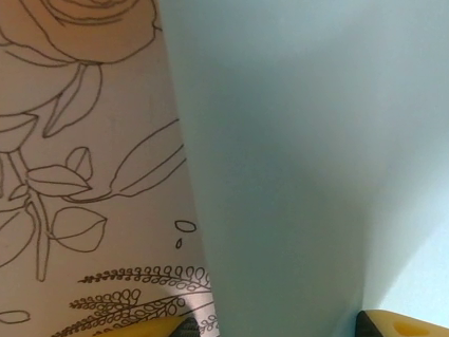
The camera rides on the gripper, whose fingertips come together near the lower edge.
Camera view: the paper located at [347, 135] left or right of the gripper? right
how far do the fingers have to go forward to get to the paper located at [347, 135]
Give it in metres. About 0.010 metres.
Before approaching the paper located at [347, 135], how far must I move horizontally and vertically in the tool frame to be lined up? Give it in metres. Right by 0.015 metres, then up by 0.043 metres.
